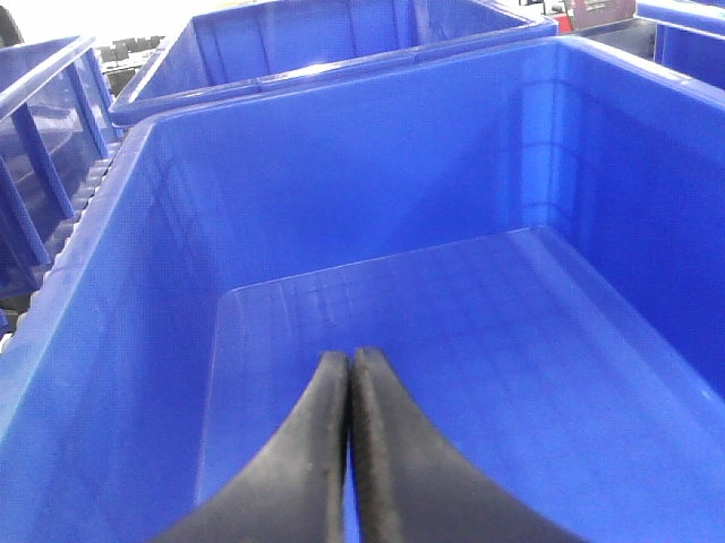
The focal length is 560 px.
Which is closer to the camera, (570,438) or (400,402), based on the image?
(400,402)

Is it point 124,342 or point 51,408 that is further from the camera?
point 124,342

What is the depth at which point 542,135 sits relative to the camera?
450 mm

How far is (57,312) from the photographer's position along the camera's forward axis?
0.222 meters

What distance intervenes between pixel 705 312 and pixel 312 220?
28.1cm

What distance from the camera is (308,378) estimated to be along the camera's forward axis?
396mm

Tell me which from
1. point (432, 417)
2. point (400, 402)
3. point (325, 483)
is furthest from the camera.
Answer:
point (432, 417)

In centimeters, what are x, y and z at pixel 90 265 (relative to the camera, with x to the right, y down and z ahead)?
(-11.7, 0.8, 25.3)

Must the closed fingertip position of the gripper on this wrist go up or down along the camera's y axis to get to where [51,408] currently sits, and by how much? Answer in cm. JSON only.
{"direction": "down", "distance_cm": 2.7}

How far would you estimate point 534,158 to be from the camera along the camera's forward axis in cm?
46.1

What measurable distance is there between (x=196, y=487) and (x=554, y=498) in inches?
7.77

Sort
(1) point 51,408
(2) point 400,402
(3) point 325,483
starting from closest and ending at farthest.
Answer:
1. (3) point 325,483
2. (2) point 400,402
3. (1) point 51,408

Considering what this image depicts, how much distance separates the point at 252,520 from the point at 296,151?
38.7cm

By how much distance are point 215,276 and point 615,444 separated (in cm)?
31.3

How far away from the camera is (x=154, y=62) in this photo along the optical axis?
54.3 centimetres

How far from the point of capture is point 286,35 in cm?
83.4

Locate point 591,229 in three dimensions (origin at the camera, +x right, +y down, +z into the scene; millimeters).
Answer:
(182, -14, 430)

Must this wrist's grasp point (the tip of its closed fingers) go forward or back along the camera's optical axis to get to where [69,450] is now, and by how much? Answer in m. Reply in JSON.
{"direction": "forward", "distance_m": 0.082}

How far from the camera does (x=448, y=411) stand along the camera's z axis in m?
0.352

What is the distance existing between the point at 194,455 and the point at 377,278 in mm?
208

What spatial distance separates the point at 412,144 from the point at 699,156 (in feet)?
0.651

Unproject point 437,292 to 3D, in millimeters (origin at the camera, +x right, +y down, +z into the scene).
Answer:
(70, 37, 453)

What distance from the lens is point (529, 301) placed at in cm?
42.9

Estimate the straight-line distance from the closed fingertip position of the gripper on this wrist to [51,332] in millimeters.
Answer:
144

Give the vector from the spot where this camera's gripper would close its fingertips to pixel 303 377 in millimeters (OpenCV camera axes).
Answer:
(-34, 62, 277)

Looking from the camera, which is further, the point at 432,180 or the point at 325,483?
the point at 432,180

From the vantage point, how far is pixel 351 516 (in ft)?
0.978
